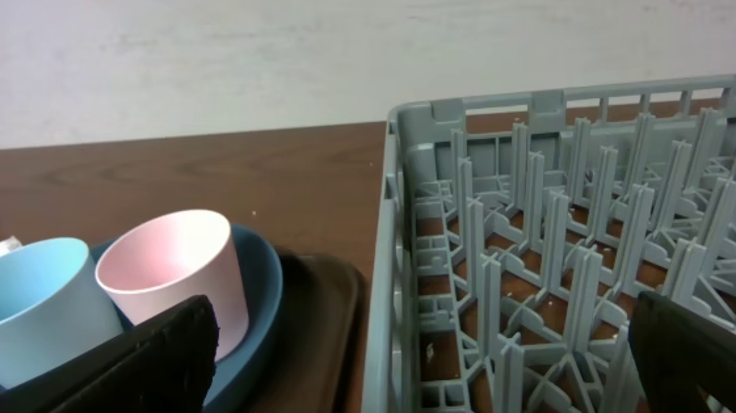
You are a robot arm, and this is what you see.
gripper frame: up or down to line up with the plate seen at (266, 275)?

down

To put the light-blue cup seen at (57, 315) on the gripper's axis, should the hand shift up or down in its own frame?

down

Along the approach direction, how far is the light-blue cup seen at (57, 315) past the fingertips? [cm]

10.5 cm

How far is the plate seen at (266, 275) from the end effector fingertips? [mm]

236 mm

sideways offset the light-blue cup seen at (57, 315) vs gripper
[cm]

19.6 cm to the left

